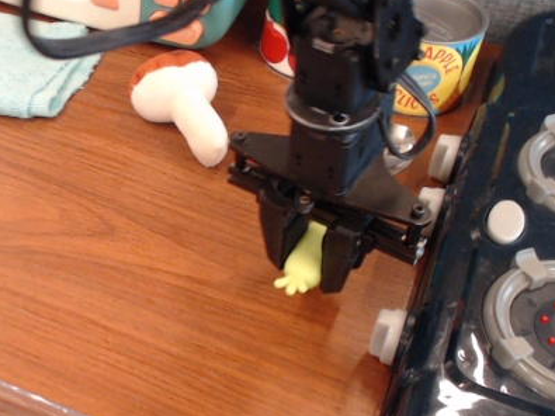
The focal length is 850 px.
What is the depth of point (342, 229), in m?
0.391
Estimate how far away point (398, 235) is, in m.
0.389
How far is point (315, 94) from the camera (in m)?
0.350
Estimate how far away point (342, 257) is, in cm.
40.2
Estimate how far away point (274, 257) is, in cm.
43.9
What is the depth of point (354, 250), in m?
0.393
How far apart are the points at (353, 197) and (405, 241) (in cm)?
3.1
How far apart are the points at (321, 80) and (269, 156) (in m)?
0.067
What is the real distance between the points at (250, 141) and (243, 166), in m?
0.016
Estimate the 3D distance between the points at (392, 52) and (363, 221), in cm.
8.8
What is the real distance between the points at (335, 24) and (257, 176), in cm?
10.2
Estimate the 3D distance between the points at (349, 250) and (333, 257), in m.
0.012
